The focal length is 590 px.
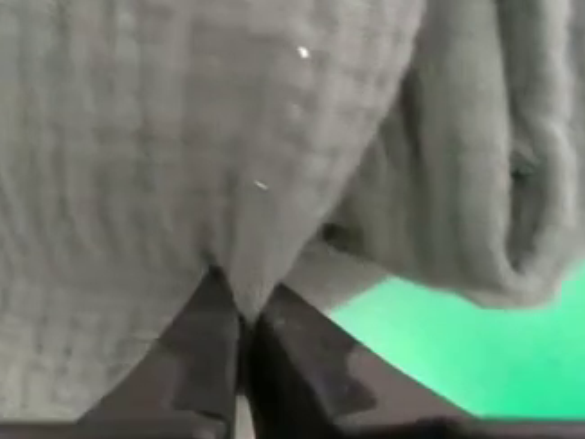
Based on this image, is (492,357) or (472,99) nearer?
(472,99)

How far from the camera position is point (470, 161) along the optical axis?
113mm

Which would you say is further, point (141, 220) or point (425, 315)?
point (425, 315)

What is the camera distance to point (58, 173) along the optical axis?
104 mm

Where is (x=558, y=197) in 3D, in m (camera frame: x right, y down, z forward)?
(0.049, -0.004, 0.119)

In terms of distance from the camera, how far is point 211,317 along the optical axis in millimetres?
81

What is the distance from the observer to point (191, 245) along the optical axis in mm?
112

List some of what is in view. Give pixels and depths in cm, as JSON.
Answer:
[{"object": "dark olive-green garment", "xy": [26, 112], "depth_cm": 9.7}]

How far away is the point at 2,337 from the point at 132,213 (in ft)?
0.149

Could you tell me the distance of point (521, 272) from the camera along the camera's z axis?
12.3 cm

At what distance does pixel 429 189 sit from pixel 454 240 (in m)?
0.011

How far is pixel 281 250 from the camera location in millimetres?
106

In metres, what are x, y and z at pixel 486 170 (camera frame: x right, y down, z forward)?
(0.035, -0.009, 0.114)

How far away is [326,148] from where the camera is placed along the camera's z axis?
102mm

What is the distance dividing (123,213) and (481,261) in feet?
0.229

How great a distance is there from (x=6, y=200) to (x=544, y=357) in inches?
8.70

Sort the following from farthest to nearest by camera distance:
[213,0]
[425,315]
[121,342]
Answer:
1. [425,315]
2. [121,342]
3. [213,0]

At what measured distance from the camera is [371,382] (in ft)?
0.217
